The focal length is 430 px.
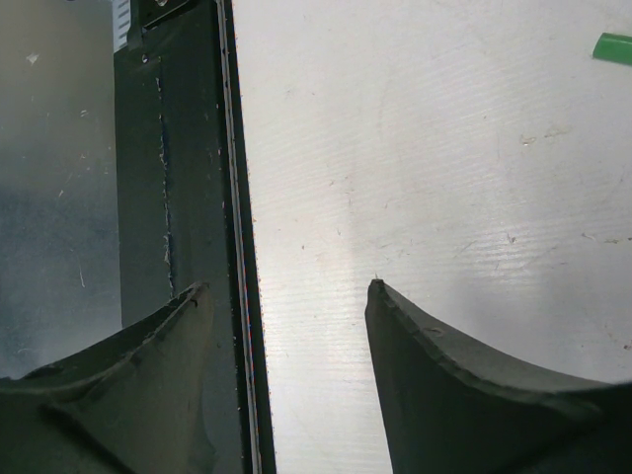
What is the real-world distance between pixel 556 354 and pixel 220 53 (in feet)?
1.062

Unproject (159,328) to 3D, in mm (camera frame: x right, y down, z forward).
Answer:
(-36, 21, 96)

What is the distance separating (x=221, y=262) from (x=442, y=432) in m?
0.279

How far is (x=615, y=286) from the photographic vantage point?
21.9cm

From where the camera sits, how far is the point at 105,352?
0.272 feet

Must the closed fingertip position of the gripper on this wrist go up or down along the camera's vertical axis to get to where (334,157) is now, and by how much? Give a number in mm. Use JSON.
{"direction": "up", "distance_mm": 74}

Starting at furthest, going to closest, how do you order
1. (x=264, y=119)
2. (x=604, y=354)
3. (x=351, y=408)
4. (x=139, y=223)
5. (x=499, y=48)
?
(x=139, y=223) > (x=264, y=119) > (x=351, y=408) > (x=499, y=48) > (x=604, y=354)

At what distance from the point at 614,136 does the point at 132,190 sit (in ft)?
1.200

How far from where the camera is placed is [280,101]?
32.2 cm

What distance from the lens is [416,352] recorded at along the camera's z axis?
91 millimetres

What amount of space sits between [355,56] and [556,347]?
0.716ft

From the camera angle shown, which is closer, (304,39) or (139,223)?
(304,39)

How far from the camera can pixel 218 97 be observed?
35.2cm

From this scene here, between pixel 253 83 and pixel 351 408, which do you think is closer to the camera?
pixel 351 408

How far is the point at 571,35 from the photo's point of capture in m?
0.237

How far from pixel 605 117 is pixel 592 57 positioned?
3.3 cm

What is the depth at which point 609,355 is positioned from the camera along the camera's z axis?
21.8cm

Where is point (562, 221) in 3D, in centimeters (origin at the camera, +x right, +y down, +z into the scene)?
(13.0, -0.8, 23.2)

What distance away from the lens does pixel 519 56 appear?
0.248 meters

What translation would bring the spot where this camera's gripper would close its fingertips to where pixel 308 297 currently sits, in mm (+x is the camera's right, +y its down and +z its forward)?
(4, 23, 150)

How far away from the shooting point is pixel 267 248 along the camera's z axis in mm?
318

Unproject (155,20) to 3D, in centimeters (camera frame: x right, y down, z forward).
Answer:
(-15.3, -20.6, 39.6)

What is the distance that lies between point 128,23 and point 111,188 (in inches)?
6.58

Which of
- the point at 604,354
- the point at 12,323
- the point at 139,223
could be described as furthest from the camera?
the point at 12,323

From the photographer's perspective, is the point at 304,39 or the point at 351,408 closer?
the point at 351,408

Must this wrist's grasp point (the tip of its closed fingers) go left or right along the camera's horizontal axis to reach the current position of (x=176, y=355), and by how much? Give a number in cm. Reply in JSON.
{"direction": "left", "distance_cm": 2.3}

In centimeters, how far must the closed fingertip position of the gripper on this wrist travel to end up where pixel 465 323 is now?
14.3
